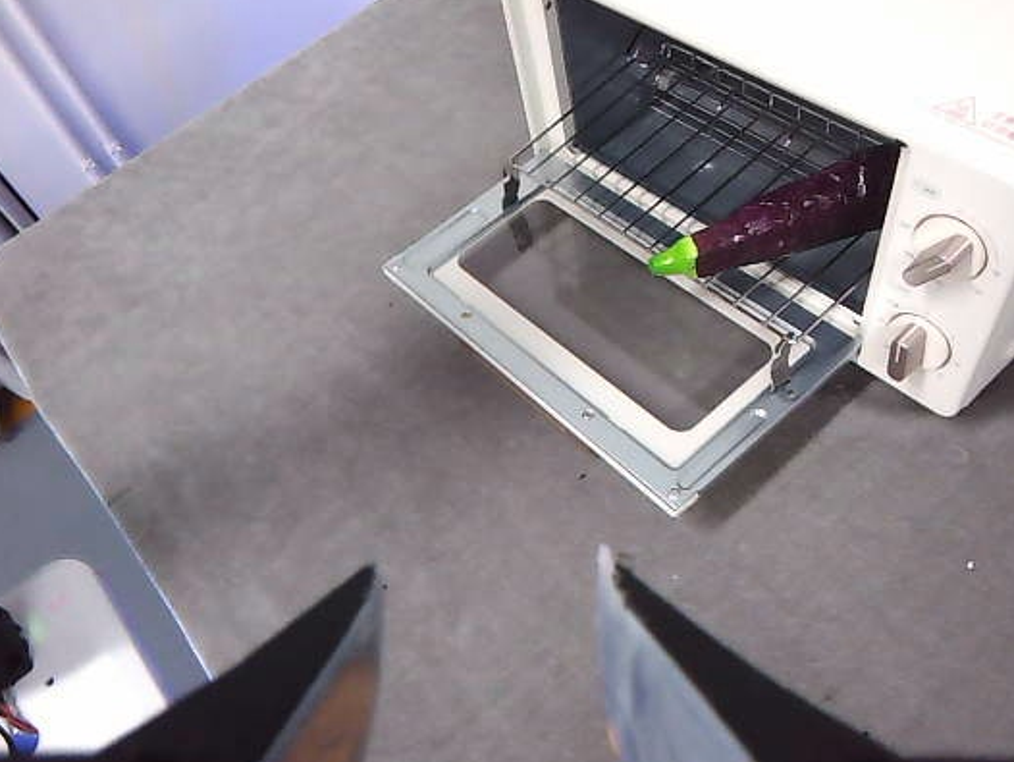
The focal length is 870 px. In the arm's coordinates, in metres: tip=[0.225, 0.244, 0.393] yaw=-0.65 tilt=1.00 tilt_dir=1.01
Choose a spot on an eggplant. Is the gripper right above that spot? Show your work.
Eggplant: pixel (835, 203)
Spot straight below the gripper: below the image
Gap right in the image ~ 0.160 m
Gap up in the image ~ 0.336 m
Image right, in the arm's axes = (cos(yaw), sin(yaw)) = (cos(-0.65), sin(-0.65)) = (0.796, -0.605)
Image up, in the arm's axes = (-sin(yaw), cos(yaw)) = (0.605, 0.796)
Move = gap right * image right + gap up * image up = 0.160 * (0.796, -0.605) + 0.336 * (0.605, 0.796) = (0.331, 0.171) m
New position = tip + move = (0.225, 0.244) + (0.331, 0.171) = (0.556, 0.415) m
Length of the move = sqrt(0.331**2 + 0.171**2) = 0.373 m
Lined up (within 0.02 m)? 0.373 >= 0.02, so no
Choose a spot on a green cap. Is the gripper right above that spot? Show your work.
Green cap: pixel (677, 261)
Spot straight below the gripper: below the image
Gap right in the image ~ 0.073 m
Gap up in the image ~ 0.328 m
Image right, in the arm's axes = (cos(yaw), sin(yaw)) = (cos(-0.65), sin(-0.65)) = (0.796, -0.605)
Image up, in the arm's axes = (-sin(yaw), cos(yaw)) = (0.605, 0.796)
Move = gap right * image right + gap up * image up = 0.073 * (0.796, -0.605) + 0.328 * (0.605, 0.796) = (0.257, 0.217) m
New position = tip + move = (0.225, 0.244) + (0.257, 0.217) = (0.482, 0.461) m
Length of the move = sqrt(0.257**2 + 0.217**2) = 0.336 m
Lined up (within 0.02 m)? 0.336 >= 0.02, so no
